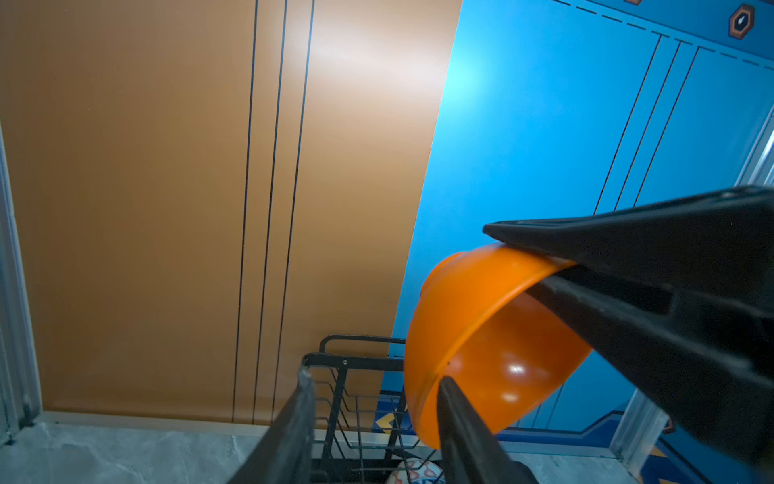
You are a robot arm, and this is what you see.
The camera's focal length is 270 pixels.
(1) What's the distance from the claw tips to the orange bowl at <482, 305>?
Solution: 47 mm
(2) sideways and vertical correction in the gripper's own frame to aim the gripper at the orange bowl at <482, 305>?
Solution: right: 37 mm, up: 27 mm
